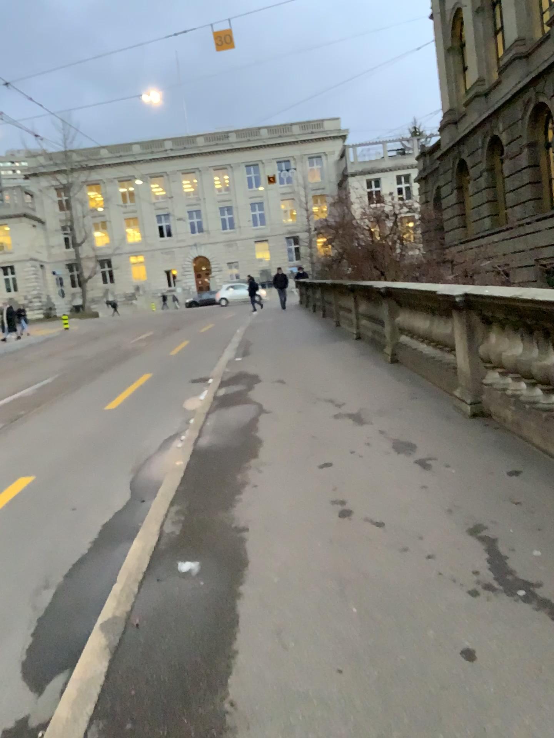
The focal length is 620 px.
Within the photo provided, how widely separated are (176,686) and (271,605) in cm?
57

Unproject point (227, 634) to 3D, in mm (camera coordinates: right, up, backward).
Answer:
(-199, -1141, -2574)

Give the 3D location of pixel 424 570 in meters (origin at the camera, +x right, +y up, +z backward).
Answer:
(0.68, -0.96, -2.82)

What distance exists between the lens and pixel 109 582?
334 centimetres

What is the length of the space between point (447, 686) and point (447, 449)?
2.45 metres

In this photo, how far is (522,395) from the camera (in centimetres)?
444

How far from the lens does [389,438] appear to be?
16.0ft

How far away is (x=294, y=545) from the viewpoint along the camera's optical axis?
3.29 metres

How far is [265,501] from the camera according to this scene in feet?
13.0

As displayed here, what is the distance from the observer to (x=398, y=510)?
351 centimetres

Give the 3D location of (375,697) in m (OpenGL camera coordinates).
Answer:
(0.34, -1.14, -2.09)

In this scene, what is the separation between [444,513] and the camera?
11.1 feet

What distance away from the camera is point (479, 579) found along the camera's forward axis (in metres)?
2.68

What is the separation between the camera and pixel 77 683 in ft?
7.92

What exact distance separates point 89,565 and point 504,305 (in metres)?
3.41

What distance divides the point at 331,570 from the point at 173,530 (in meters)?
1.17
